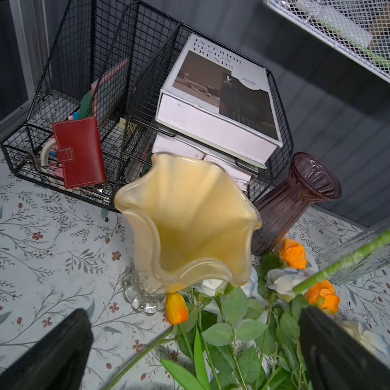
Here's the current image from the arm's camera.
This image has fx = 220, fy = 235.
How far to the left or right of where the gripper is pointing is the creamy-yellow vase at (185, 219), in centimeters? Left: 1.0 cm.
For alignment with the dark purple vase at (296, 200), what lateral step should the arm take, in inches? Right: 7.1 in.
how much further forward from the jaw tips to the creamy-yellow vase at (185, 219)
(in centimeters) 18.8 cm.
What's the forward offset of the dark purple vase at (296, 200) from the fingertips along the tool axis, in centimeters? 27.5 cm.
